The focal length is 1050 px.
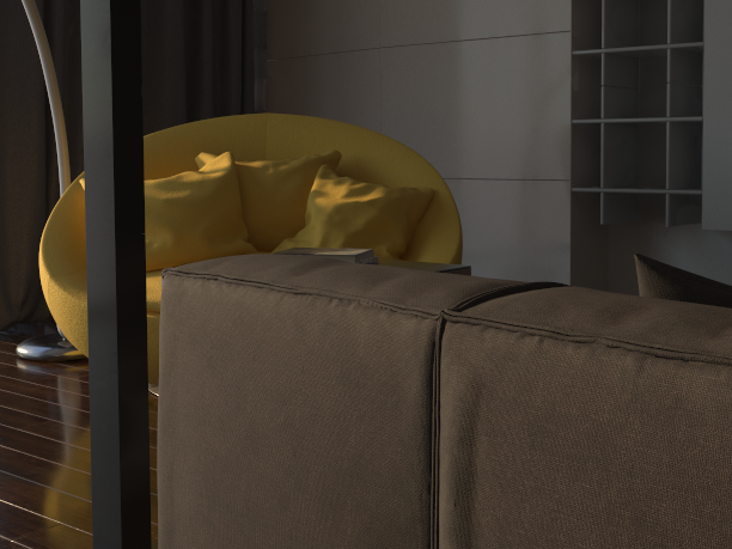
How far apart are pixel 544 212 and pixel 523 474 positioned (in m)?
3.98

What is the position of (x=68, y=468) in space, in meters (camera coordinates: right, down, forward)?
(-0.80, 0.52, 2.88)

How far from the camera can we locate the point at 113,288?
80.3 inches

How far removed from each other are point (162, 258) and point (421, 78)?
2.21m

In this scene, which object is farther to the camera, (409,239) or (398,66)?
(398,66)

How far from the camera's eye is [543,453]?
1.12 m

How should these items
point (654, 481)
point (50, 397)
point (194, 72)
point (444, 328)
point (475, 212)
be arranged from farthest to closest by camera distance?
point (194, 72) > point (475, 212) > point (50, 397) > point (444, 328) > point (654, 481)

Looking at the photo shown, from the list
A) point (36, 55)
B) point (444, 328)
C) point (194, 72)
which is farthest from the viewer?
point (194, 72)

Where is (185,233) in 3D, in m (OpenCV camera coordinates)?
(-0.64, -0.15, 3.73)

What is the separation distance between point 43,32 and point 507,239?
2.37m

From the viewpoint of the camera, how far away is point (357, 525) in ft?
4.46

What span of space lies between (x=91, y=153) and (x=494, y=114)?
3367 mm

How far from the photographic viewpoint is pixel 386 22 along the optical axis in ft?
18.2

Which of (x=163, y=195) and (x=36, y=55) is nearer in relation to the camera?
(x=163, y=195)

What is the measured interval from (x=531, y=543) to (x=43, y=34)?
353cm

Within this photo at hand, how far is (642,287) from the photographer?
54.0 inches

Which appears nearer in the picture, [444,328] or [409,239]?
[444,328]

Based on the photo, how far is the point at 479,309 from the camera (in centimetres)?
126

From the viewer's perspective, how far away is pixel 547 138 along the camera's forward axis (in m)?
4.98

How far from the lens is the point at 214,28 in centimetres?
606

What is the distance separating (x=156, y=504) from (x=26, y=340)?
2100 millimetres

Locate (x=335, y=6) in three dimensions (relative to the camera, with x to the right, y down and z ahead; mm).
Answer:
(-170, -1504, 5834)

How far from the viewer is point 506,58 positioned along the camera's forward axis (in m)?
5.08
